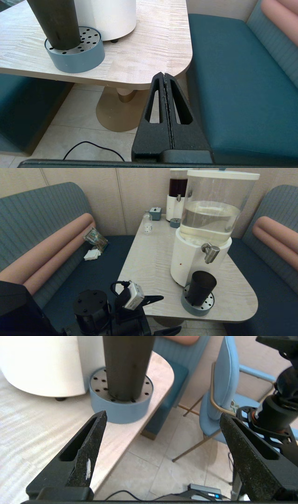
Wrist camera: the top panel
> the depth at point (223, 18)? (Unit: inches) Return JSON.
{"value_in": 50.1}
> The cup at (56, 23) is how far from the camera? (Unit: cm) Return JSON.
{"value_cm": 27.0}
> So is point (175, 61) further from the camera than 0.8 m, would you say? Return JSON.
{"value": false}
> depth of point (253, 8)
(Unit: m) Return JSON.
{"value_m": 1.227}
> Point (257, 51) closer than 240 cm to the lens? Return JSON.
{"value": true}
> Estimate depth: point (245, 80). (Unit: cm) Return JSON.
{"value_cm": 78.0}
